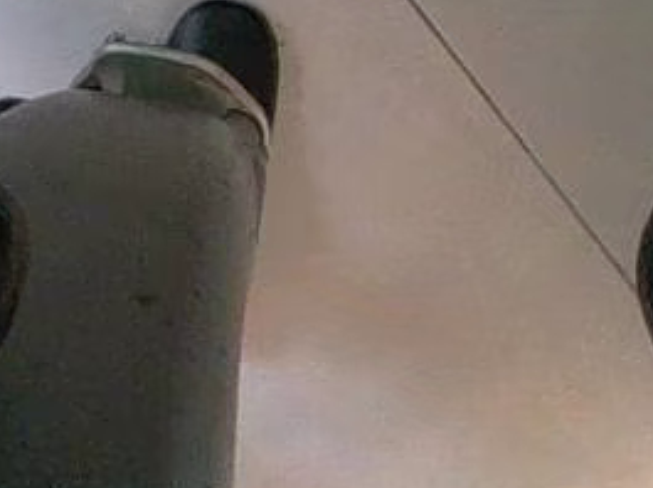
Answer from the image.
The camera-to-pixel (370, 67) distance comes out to 55.8 centimeters.
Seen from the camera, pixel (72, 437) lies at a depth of 10.2 centimeters.
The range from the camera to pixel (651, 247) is 10.4 centimeters.
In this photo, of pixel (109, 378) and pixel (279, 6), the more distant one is pixel (279, 6).
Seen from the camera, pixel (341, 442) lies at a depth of 62.9 centimeters.
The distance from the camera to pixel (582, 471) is 62.8 centimeters.
